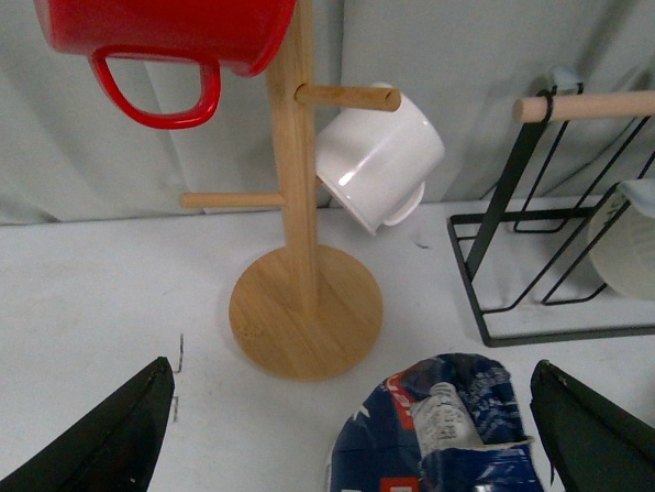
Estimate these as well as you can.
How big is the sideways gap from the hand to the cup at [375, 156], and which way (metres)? 0.03 m right
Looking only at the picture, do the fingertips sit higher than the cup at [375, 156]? no
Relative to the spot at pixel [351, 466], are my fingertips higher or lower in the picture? higher
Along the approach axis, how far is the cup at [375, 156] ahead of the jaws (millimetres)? 167 mm
